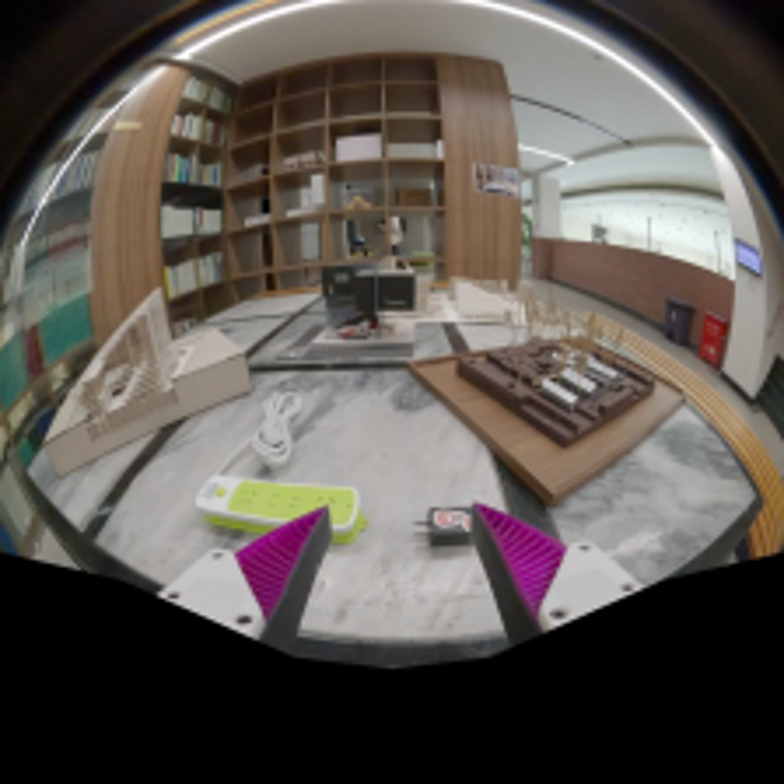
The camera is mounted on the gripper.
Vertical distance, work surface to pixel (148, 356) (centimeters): 14.4
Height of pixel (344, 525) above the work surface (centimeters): 2.8
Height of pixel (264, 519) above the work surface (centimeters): 3.0
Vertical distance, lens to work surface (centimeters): 27.2
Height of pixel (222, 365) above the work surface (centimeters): 7.6
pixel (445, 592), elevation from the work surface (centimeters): 0.0
